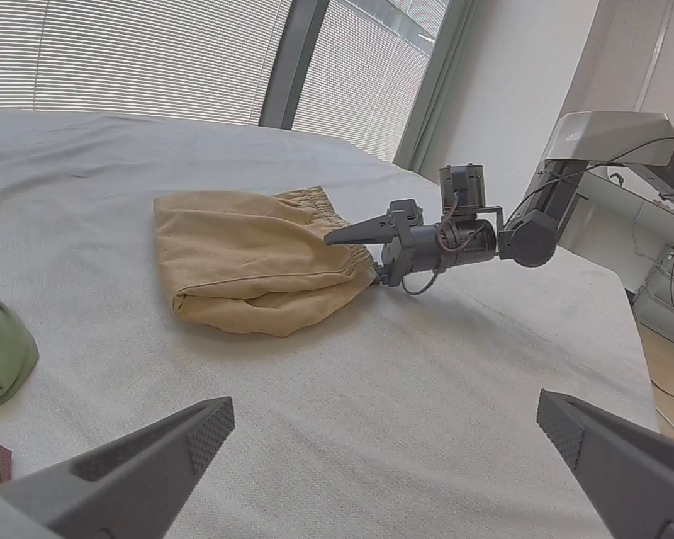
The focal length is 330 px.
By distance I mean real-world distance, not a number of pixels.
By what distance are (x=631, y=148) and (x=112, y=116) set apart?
118.2 cm

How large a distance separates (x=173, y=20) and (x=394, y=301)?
1.262 m

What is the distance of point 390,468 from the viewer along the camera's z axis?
0.216 m

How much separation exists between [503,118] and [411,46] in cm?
72.9

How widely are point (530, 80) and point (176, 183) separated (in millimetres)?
2020

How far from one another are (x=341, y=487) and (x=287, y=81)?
151.0cm

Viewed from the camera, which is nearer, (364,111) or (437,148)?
(364,111)

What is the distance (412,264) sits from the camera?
0.379 meters

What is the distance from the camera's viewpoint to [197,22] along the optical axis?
3.254 feet

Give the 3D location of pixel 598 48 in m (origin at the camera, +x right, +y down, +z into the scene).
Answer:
(1.801, -1.529, 1.519)

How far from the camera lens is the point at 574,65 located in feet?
4.503

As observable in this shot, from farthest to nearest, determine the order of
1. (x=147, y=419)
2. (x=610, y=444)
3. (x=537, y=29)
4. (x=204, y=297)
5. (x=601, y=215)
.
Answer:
1. (x=601, y=215)
2. (x=537, y=29)
3. (x=204, y=297)
4. (x=147, y=419)
5. (x=610, y=444)

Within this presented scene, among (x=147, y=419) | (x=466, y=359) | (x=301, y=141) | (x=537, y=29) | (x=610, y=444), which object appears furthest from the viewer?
(x=537, y=29)

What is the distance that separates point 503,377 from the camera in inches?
12.98

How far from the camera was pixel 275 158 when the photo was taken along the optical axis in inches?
34.16

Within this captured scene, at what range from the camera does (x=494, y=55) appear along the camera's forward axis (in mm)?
1630

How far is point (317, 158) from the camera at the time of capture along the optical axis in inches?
40.14

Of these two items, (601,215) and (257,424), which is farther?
(601,215)

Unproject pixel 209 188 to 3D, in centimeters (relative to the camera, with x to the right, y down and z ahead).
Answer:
(-22.6, -13.8, 55.2)

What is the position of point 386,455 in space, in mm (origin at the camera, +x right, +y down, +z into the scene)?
(34, 139, 225)

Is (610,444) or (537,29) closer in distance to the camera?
(610,444)

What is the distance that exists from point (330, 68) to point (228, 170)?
3.649 feet

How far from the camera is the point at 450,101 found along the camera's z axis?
189.1 centimetres
